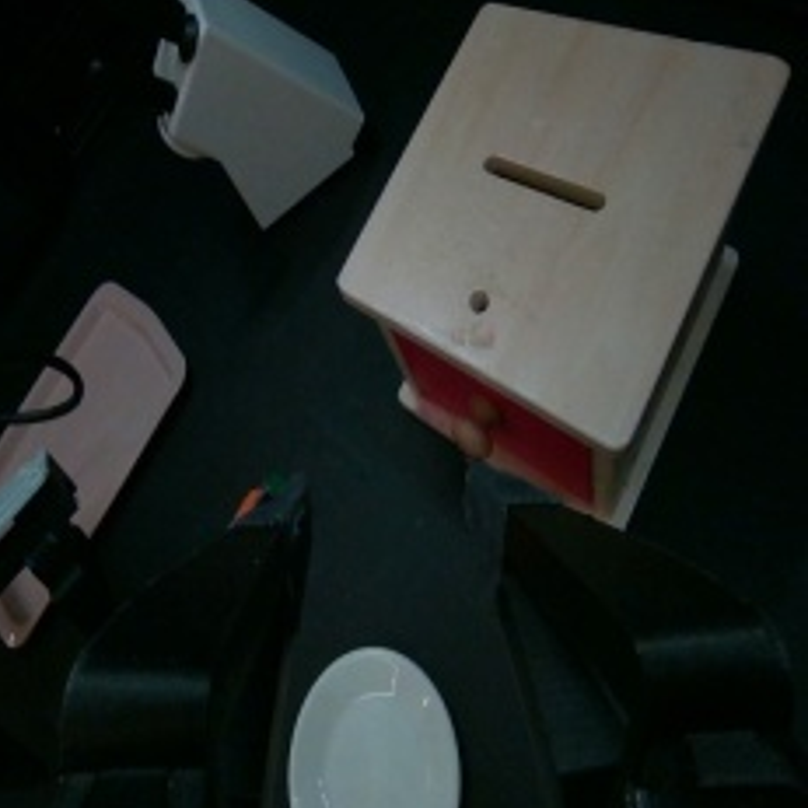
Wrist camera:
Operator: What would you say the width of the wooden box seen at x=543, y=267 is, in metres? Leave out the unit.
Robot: 0.198
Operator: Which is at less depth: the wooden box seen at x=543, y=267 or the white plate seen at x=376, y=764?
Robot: wooden box
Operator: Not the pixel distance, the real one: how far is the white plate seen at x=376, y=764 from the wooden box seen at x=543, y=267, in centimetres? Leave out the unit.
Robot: 21.7
